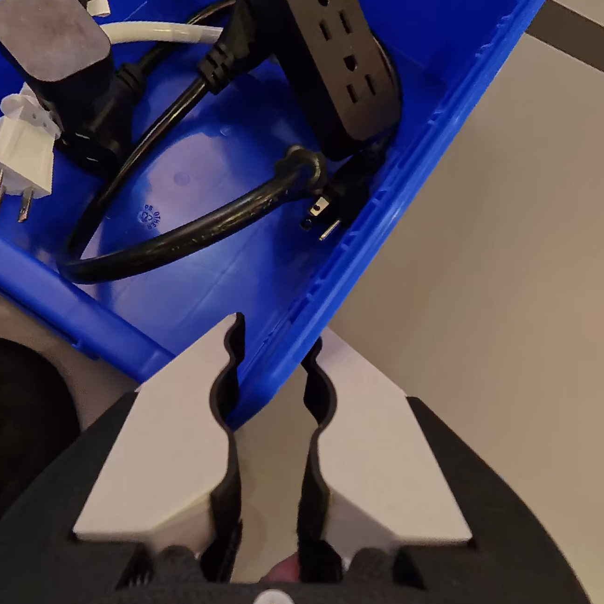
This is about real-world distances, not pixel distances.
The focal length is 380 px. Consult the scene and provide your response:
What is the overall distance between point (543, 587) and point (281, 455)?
137 millimetres

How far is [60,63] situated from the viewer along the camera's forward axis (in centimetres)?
15.2

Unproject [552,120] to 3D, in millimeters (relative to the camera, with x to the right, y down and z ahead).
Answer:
(175, -123, 307)

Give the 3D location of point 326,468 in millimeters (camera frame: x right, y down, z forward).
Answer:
(4, 34, 71)

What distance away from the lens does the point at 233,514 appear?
6.9cm

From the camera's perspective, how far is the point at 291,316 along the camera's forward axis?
0.141m

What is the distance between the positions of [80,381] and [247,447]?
87 millimetres

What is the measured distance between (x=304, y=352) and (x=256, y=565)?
0.119 metres

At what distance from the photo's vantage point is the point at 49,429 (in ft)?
0.472

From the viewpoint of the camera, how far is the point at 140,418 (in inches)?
3.14

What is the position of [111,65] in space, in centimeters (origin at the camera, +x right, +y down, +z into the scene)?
(-8.1, -9.5, 16.7)

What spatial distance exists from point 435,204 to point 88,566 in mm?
256

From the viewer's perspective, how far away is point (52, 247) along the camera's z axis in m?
0.189

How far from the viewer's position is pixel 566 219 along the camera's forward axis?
276 mm

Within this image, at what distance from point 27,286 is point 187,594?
13.2cm

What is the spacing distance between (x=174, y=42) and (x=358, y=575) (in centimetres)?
27.5

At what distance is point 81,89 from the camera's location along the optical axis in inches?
6.35

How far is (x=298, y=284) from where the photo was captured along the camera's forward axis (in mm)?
210
